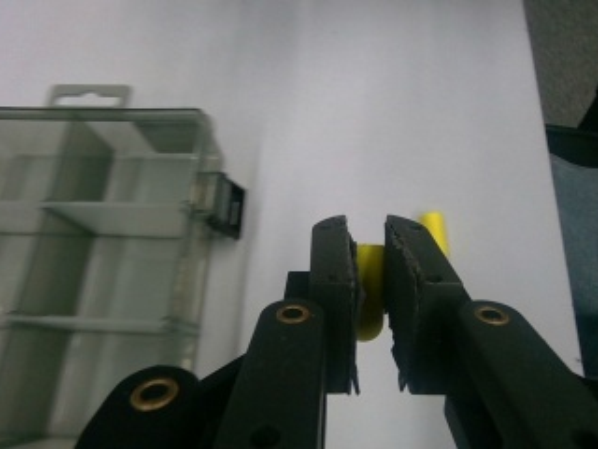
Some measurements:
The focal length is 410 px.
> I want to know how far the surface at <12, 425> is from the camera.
about 16.8cm
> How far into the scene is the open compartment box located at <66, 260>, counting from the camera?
about 19.8cm
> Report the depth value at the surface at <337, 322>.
about 7.6cm
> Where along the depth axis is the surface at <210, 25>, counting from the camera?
about 26.7cm
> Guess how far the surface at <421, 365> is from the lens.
about 7.4cm
